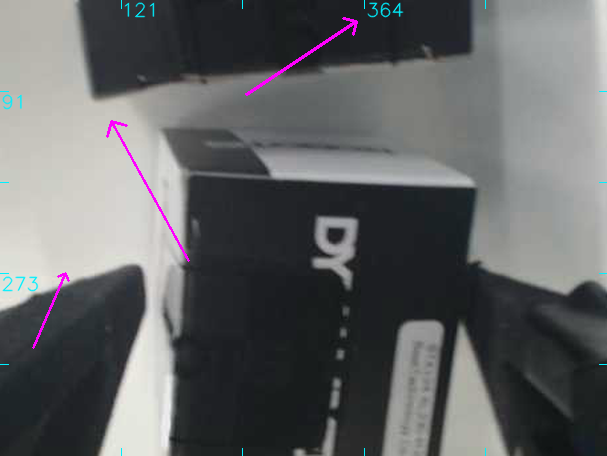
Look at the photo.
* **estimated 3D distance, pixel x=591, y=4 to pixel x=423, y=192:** 55 millimeters.
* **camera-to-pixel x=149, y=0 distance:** 125 millimeters.
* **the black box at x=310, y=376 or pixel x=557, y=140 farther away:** Pixel x=557, y=140.
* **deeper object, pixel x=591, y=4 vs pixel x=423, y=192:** Pixel x=591, y=4.
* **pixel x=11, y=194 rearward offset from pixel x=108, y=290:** 38 millimeters.
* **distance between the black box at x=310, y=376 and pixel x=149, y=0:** 63 millimeters.
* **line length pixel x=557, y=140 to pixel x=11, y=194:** 109 millimeters.
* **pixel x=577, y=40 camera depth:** 165 millimeters.
